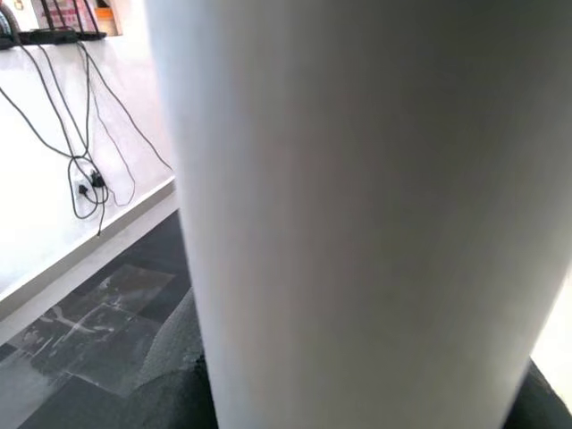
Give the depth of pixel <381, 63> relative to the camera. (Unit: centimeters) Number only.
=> 3.9
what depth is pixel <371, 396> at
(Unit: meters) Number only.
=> 0.056
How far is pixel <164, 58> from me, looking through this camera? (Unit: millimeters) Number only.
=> 49
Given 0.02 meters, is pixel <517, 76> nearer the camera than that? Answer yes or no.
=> No
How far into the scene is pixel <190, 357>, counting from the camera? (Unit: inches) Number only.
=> 2.5
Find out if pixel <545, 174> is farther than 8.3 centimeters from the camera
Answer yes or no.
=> No
